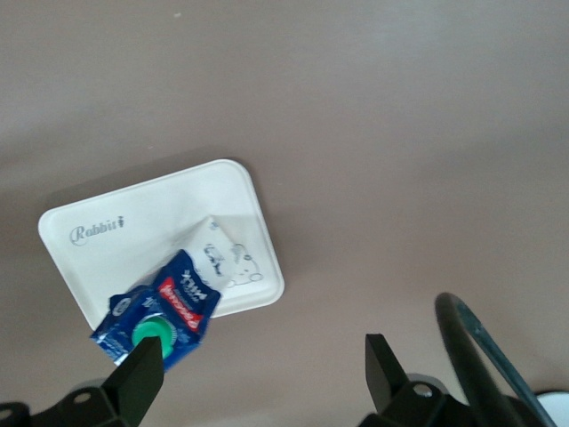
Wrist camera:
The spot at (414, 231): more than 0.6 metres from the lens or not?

no

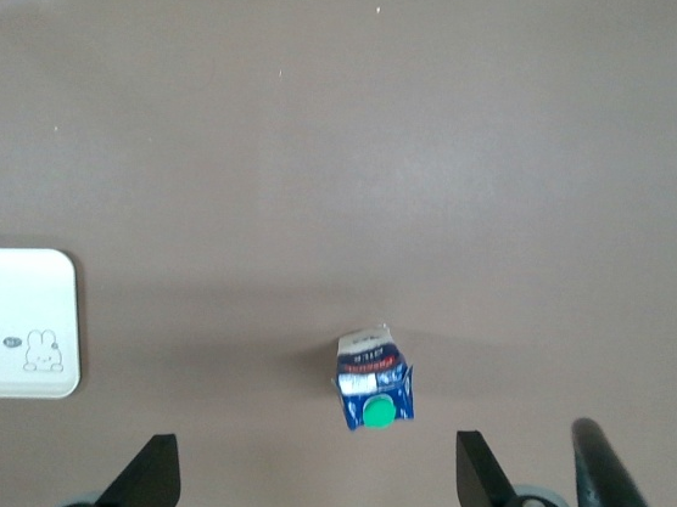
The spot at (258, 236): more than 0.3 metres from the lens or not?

yes

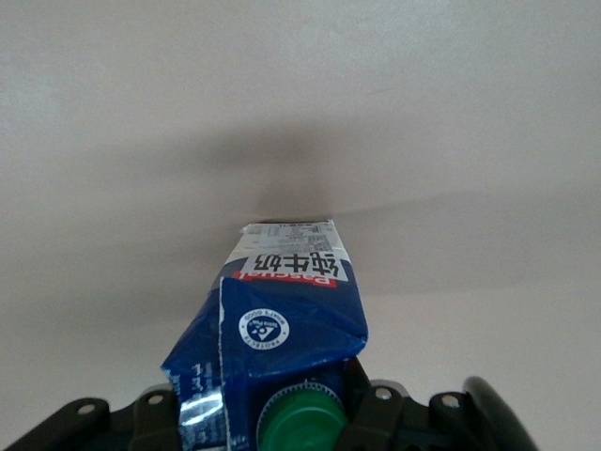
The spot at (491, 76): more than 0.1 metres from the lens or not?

yes

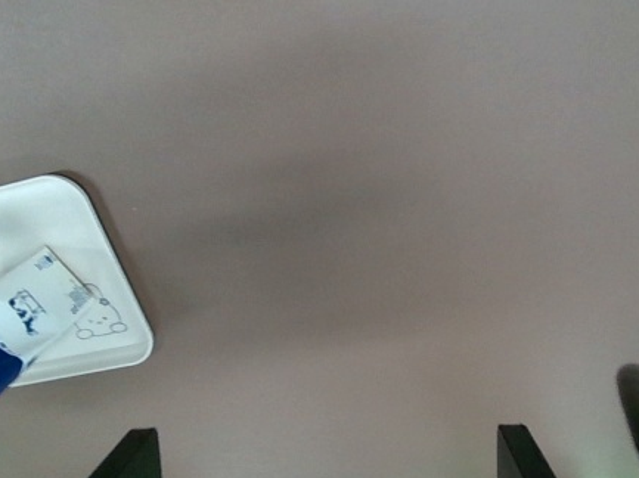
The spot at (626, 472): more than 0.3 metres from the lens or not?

yes

